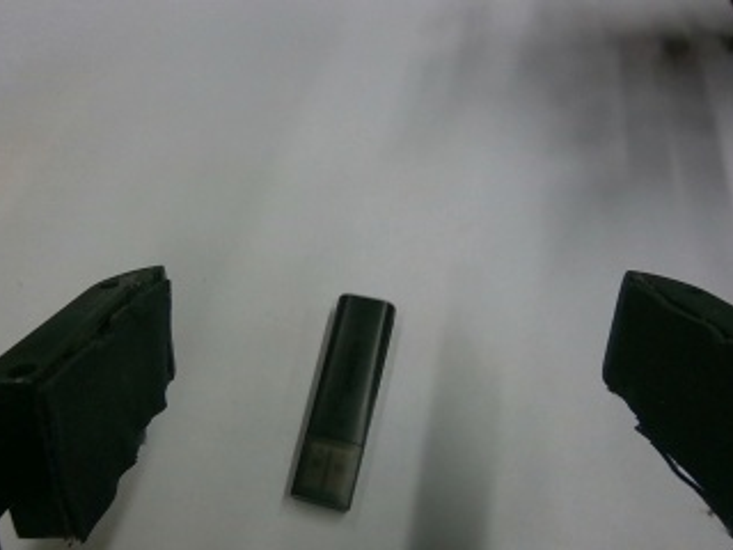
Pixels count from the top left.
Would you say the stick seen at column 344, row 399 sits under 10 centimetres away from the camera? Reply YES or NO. NO
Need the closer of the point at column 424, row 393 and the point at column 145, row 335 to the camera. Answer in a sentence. In the comparison between the point at column 424, row 393 and the point at column 145, row 335, the closer to the camera is the point at column 145, row 335.
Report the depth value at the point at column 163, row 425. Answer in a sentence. The camera sees the point at column 163, row 425 at a depth of 13.8 centimetres.
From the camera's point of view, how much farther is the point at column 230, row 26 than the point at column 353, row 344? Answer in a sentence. The front-to-back separation from the point at column 353, row 344 back to the point at column 230, row 26 is 10.7 centimetres.
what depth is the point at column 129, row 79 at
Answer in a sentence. The estimated depth of the point at column 129, row 79 from the camera is 22.5 centimetres.
